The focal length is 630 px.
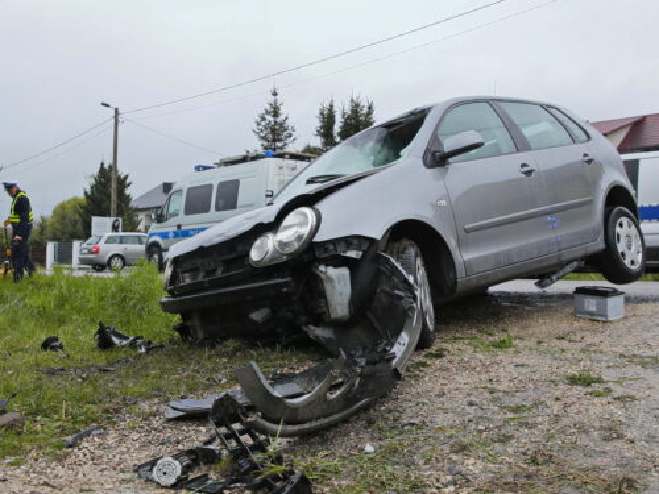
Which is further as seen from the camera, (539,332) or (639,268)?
(639,268)

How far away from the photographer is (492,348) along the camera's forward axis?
3925mm

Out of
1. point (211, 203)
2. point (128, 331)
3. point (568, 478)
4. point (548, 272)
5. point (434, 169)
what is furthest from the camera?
point (211, 203)

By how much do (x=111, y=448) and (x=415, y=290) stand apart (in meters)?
1.63

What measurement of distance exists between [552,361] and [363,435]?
148 centimetres

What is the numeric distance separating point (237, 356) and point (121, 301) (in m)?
3.29

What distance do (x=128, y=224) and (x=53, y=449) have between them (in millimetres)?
46930

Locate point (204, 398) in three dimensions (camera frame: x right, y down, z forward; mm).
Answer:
(-605, 736, 3067)

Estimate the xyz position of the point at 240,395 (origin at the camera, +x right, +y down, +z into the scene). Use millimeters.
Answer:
(-380, 636, 2699)

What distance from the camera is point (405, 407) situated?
9.43 ft

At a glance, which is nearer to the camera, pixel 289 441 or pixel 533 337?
pixel 289 441

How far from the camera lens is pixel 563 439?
240cm

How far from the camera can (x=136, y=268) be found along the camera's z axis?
295 inches

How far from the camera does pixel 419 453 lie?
2.34 m

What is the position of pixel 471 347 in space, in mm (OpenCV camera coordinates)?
(890, 629, 3978)

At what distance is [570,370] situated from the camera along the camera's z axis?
3323mm

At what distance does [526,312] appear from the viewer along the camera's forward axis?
16.9ft

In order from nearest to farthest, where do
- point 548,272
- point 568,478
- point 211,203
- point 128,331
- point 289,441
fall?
point 568,478 < point 289,441 < point 548,272 < point 128,331 < point 211,203

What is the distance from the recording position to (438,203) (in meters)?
3.85

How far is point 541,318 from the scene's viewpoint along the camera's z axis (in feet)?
16.0

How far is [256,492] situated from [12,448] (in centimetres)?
110

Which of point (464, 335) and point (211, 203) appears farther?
point (211, 203)

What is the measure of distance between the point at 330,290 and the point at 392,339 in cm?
39
